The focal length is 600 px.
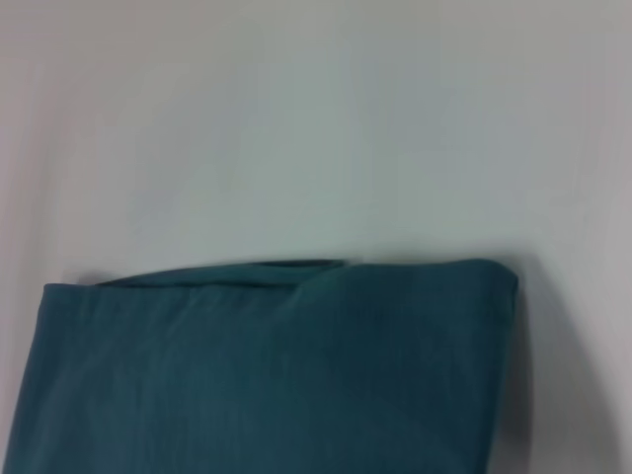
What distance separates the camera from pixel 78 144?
411mm

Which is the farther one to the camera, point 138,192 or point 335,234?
point 138,192

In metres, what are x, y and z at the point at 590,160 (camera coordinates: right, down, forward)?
(0.087, -0.026, 0.195)

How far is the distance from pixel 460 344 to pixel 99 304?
0.217 m

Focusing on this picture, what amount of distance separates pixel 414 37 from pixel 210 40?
0.136m

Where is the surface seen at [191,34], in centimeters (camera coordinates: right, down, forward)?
(-7.6, -11.9, 35.0)

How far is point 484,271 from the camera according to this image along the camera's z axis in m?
0.201

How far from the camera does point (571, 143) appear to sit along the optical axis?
199 millimetres

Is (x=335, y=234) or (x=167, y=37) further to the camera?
(x=167, y=37)

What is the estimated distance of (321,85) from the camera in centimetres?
27.8

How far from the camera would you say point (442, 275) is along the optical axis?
0.683 ft

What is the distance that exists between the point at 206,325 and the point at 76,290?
0.397 feet

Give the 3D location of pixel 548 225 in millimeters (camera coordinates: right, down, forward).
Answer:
(75, -5, 199)

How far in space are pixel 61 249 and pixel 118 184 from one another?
0.069 meters

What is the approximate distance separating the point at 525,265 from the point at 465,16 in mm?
100

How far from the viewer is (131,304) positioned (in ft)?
1.033

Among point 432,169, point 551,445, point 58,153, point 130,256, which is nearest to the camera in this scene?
point 551,445

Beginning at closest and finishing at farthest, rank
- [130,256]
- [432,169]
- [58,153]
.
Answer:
[432,169] → [130,256] → [58,153]

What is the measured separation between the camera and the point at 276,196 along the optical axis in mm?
285

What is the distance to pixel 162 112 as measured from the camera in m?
0.355

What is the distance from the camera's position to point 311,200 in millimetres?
270

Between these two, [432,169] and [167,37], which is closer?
[432,169]

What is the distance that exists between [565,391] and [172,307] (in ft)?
0.599
